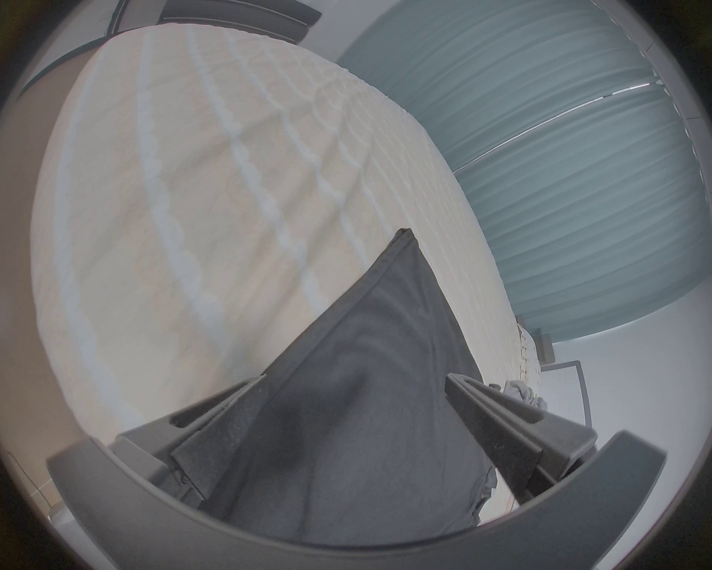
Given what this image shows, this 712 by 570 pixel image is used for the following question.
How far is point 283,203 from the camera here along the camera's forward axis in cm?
15.3

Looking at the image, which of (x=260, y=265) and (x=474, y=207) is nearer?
(x=260, y=265)

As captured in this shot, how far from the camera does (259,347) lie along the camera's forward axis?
0.112m

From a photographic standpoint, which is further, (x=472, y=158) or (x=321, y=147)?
(x=472, y=158)

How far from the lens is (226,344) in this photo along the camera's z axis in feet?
0.327

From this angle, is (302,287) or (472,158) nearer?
(302,287)

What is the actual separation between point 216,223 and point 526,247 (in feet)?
5.793

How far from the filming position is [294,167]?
0.173 meters

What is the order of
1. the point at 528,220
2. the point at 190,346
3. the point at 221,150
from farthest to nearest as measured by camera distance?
the point at 528,220 → the point at 221,150 → the point at 190,346

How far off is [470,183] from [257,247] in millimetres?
1619

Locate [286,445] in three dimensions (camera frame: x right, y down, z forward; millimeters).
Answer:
(-44, 102, 96)

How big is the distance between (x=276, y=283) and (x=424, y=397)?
0.666ft

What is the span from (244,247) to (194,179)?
0.069m

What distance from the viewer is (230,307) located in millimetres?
108

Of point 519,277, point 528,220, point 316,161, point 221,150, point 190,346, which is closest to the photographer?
point 190,346

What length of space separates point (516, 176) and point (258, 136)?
162.9cm

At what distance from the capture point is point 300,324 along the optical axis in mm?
137

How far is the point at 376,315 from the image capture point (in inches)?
7.31

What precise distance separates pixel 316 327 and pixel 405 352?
10.9 centimetres

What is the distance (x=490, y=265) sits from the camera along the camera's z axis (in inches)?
33.81

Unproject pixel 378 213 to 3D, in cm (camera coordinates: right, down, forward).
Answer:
(3.1, -9.6, 25.3)

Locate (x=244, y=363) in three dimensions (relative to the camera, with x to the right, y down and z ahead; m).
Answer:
(-0.068, 0.048, 0.103)

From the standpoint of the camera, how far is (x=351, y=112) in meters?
0.316
